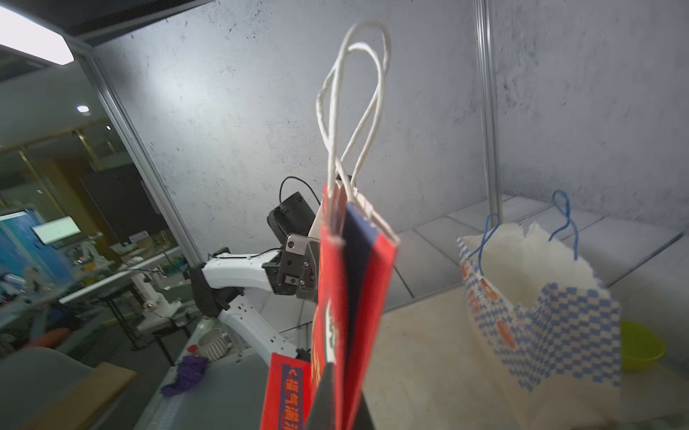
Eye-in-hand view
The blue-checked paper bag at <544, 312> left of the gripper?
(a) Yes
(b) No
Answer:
b
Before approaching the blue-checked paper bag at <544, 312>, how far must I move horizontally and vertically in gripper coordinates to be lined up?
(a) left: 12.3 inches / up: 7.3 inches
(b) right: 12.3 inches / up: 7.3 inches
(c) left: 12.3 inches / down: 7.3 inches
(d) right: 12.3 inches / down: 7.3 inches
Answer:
d
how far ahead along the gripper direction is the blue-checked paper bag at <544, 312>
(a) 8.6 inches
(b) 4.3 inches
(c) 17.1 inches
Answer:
a
